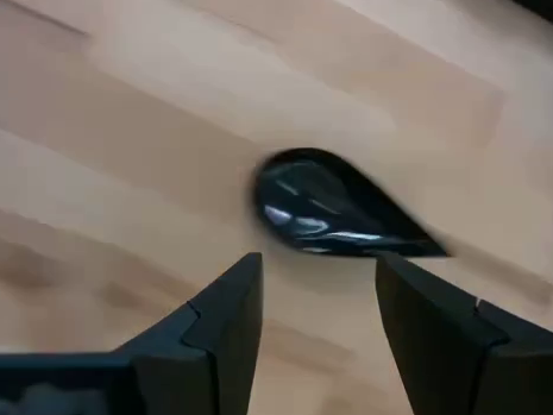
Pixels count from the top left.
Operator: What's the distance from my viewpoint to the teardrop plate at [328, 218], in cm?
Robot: Around 17.7 centimetres
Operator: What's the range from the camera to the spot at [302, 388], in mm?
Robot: Around 188 millimetres
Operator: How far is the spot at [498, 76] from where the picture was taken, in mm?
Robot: Around 207 millimetres
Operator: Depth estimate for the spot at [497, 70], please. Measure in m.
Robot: Around 0.207 metres
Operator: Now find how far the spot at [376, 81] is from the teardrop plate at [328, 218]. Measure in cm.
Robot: Around 7.9 centimetres
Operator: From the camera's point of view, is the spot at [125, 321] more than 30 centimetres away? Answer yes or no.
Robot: No
